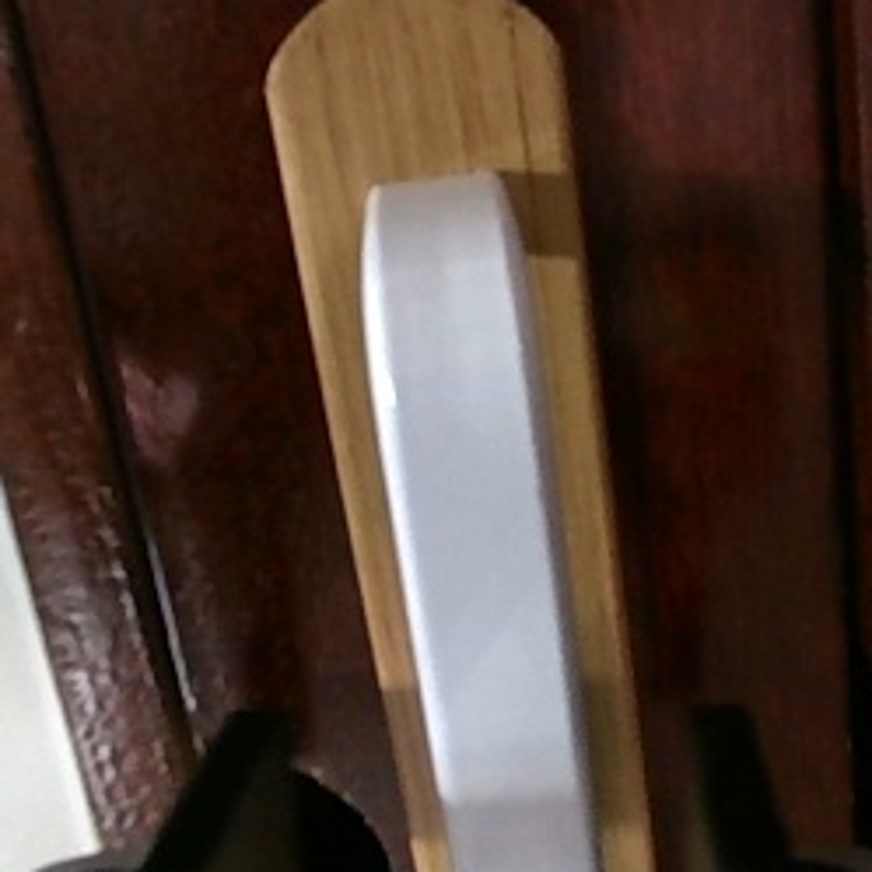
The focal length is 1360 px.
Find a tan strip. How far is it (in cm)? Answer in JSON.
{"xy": [414, 96], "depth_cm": 13.4}
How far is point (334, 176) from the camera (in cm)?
13.6
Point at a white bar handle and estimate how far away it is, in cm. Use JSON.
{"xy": [474, 565], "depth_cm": 11.9}
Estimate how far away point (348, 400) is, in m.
0.144
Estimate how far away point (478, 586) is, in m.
0.119
